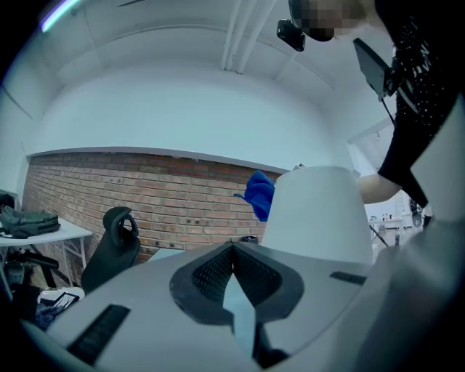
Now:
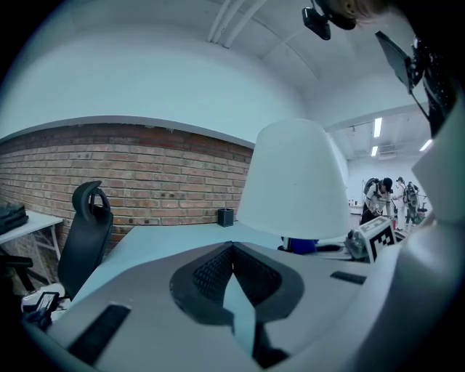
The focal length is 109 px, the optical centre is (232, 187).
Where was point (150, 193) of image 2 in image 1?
[177, 219]
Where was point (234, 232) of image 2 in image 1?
hidden
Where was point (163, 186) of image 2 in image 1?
[189, 213]
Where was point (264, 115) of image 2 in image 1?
[285, 136]
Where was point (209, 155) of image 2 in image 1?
[233, 182]
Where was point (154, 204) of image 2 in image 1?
[180, 229]
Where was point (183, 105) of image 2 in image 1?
[206, 137]
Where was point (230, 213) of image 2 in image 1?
[254, 241]
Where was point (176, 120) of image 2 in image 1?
[200, 152]
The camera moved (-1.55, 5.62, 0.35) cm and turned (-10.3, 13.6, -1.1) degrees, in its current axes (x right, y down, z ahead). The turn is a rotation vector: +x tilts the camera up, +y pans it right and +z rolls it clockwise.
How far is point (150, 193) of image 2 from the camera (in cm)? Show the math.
In image 1: (177, 219)
Lens distortion: too large to triangulate
Estimated depth ≈ 63.0 cm
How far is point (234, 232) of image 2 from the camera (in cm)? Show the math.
In image 1: hidden, so can't triangulate
Estimated depth ≈ 67.0 cm
